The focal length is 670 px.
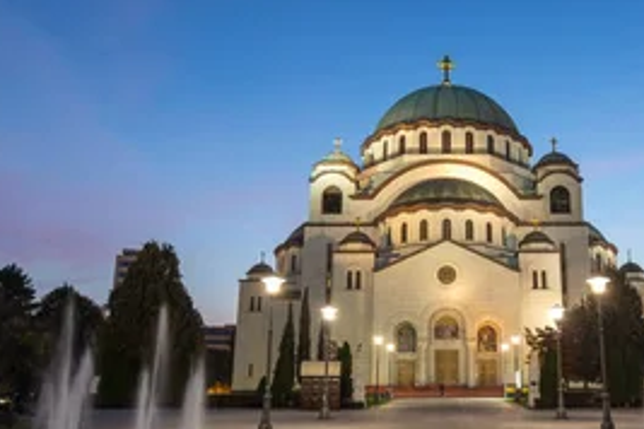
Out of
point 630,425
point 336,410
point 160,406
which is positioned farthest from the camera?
point 160,406

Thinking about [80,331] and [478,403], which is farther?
[80,331]

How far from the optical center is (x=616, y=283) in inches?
1616

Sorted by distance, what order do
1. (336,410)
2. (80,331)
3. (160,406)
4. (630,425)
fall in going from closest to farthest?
(630,425) < (336,410) < (160,406) < (80,331)

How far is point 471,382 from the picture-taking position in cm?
4427

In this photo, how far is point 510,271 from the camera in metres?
45.6

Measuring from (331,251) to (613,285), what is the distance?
2114cm

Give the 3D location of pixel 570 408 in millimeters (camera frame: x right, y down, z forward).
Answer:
(12355, 9688, 31241)

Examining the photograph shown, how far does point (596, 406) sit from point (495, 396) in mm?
10829

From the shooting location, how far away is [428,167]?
179ft

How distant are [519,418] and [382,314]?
77.9 feet

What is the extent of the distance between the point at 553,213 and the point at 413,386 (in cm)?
1915

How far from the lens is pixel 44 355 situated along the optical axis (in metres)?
37.8

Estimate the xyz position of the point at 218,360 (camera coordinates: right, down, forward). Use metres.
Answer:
(-11.28, 17.07, 80.68)

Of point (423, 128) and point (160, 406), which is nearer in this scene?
point (160, 406)

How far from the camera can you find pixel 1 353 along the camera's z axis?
98.7 feet

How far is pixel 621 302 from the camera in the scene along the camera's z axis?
128 feet

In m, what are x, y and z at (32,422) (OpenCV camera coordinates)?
(-10.88, 8.22, 28.43)

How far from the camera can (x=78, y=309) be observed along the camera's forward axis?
50.9 metres

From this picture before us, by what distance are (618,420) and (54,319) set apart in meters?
40.0

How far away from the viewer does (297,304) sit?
53.6 meters

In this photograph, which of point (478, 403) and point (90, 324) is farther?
point (90, 324)

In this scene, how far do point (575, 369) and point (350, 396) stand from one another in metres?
12.9
